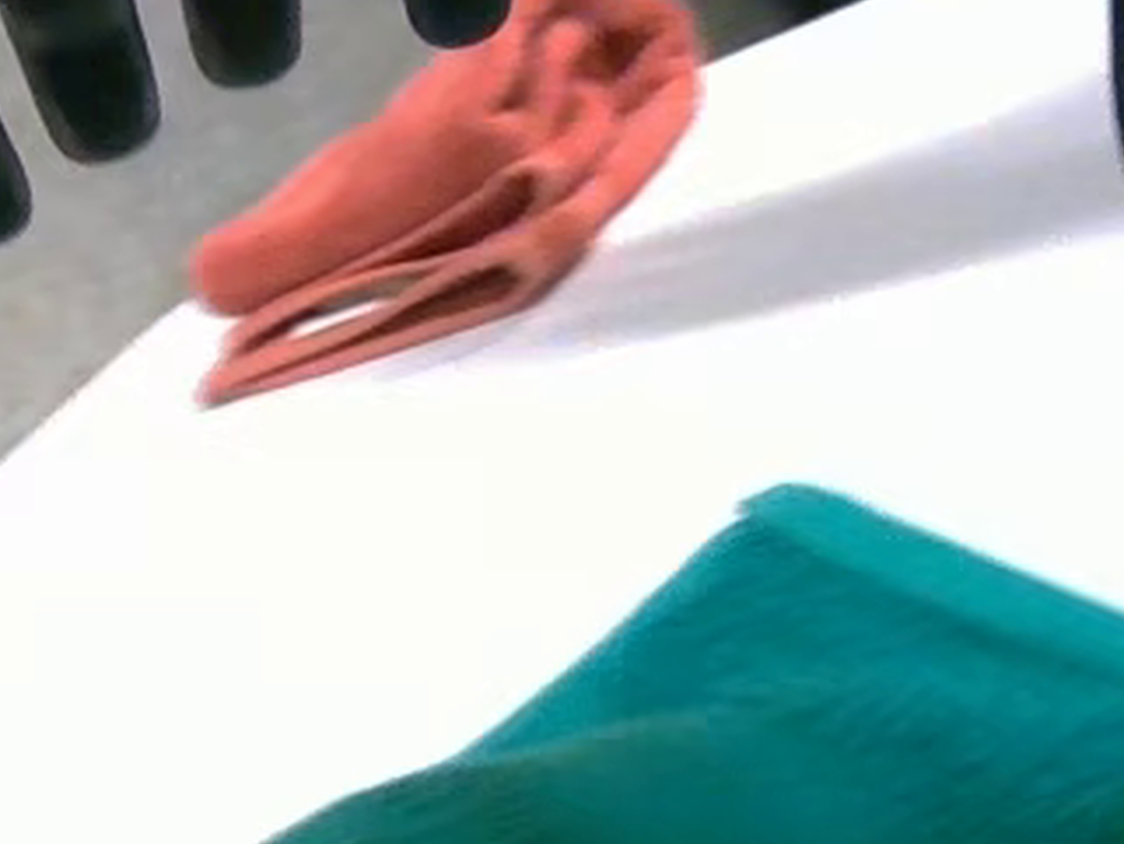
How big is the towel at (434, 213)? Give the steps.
Actual span ~ 26.8 cm
Endpoints: (217, 401), (679, 4)
Span in the image = sqrt((679 - 217)**2 + (401 - 4)**2) = 609 px
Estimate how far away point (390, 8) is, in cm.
115.0
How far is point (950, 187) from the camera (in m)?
0.40
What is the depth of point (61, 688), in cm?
44.0
